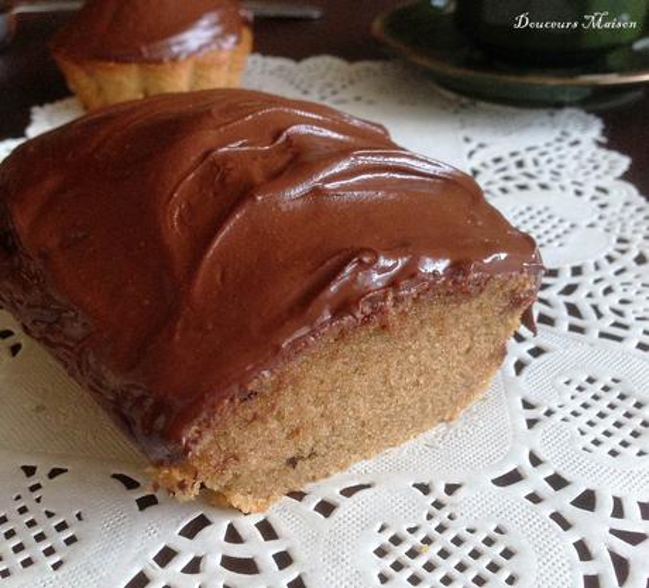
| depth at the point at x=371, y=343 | 32.6 centimetres |
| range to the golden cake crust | 47.0 centimetres |
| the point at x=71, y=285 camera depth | 32.5 centimetres |
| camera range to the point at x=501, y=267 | 33.7 centimetres |
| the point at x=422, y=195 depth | 34.2 centimetres |
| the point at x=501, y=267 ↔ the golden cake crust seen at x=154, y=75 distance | 18.3 centimetres |
